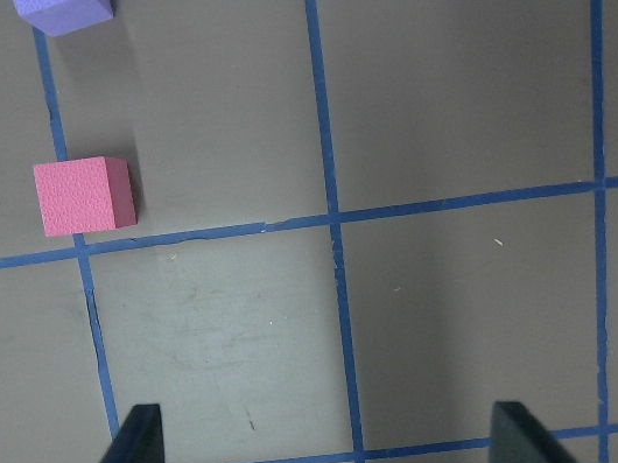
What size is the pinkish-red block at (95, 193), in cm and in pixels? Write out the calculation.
Actual size ≈ 7.8 cm
Opposite edges: (40, 201), (131, 189)
Size in pixels = √((131 − 40)² + (201 − 189)²) = 92 px
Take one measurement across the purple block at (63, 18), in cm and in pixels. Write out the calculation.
Actual size ≈ 7.5 cm
Opposite edges: (22, 18), (111, 18)
Size in pixels = 111 − 22 = 89 px
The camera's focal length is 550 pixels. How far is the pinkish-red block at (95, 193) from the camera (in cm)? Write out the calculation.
Distance from the camera = focal length × actual size ÷ size in pixels = 550 × 7.8 ÷ 92 = 46.6 cm
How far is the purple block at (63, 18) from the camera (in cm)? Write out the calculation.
Distance from the camera = focal length × actual size ÷ size in pixels = 550 × 7.5 ÷ 89 = 46.3 cm
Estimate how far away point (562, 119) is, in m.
0.48
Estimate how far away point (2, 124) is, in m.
0.49
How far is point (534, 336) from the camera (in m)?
0.52
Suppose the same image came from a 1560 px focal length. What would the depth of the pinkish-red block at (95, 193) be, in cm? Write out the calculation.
Distance from the camera = focal length × actual size ÷ size in pixels = 1560 × 7.8 ÷ 92 = 132.3 cm
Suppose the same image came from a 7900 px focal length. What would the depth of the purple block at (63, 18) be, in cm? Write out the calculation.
Distance from the camera = focal length × actual size ÷ size in pixels = 7900 × 7.5 ÷ 89 = 665.7 cm
